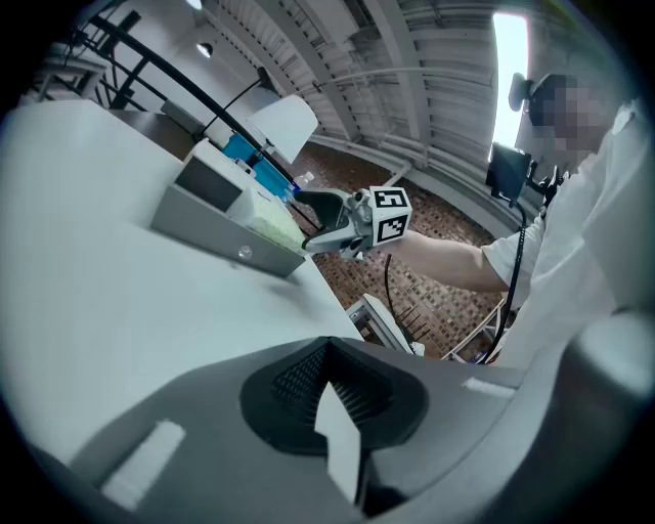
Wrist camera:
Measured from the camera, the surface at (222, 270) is 18.0 cm away.
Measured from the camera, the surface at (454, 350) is 118.3 cm away.
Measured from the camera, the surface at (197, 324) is 10.7 cm away.
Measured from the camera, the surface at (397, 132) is 212.3 cm away.
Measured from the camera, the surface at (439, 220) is 178.7 cm away.
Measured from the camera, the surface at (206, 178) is 20.0 cm away.
